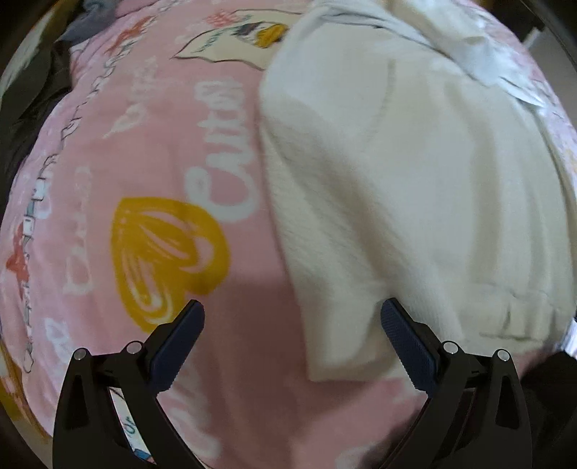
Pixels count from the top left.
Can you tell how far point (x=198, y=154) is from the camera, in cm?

Maybe 16.4 centimetres.

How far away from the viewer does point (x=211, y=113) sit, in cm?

Looks like 17.0 centimetres.

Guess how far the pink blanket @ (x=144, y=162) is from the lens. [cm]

About 16.7 centimetres.

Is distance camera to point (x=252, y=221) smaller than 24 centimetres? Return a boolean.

true

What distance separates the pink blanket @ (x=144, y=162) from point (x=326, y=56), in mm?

My estimate is 211 millimetres.

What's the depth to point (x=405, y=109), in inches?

About 6.1 inches.

